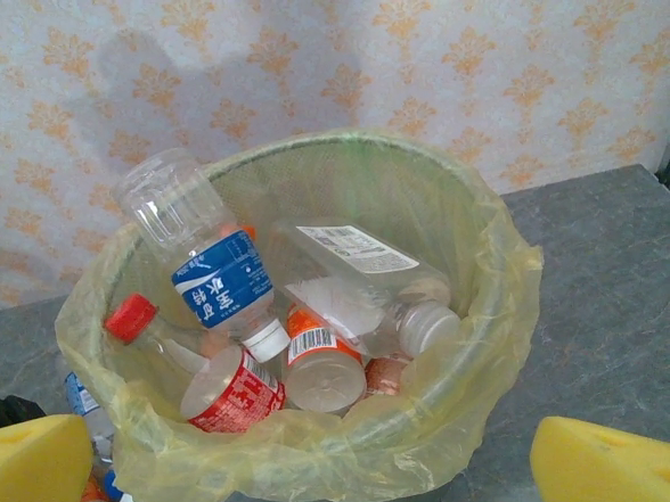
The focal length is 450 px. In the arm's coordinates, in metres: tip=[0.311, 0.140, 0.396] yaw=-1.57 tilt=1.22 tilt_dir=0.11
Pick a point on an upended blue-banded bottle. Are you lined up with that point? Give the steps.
Upended blue-banded bottle: at (212, 262)
Where the gripper would land if lowered vertically: below the image
Error right in the image ≈ -0.097 m
Error up in the image ≈ 0.166 m
Image right, in the arm's axes = (cos(yaw), sin(yaw)) = (cos(-1.57), sin(-1.57)) = (0.001, -1.000)
Image up, in the arm's axes = (-sin(yaw), cos(yaw)) = (1.000, 0.001)
Move = error right × image right + error up × image up = -0.097 × (0.001, -1.000) + 0.166 × (1.000, 0.001) = (0.166, 0.097) m
New position = tip + move = (0.311, 0.140) + (0.166, 0.097) = (0.477, 0.237) m
Length of the move = √(0.166² + 0.097²) = 0.192 m
Lined up (within 0.02 m)? 0.192 ≥ 0.02, so no
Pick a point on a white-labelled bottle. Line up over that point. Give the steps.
White-labelled bottle: at (382, 298)
Where the gripper would land if lowered vertically: below the image
Error right in the image ≈ 0.006 m
Error up in the image ≈ 0.144 m
Image right, in the arm's axes = (cos(yaw), sin(yaw)) = (cos(-1.57), sin(-1.57)) = (0.001, -1.000)
Image up, in the arm's axes = (-sin(yaw), cos(yaw)) = (1.000, 0.001)
Move = error right × image right + error up × image up = 0.006 × (0.001, -1.000) + 0.144 × (1.000, 0.001) = (0.144, -0.006) m
New position = tip + move = (0.311, 0.140) + (0.144, -0.006) = (0.455, 0.134) m
Length of the move = √(0.144² + (-0.006)²) = 0.144 m
Lined up already (within 0.02 m)? 0.144 ≥ 0.02, so no
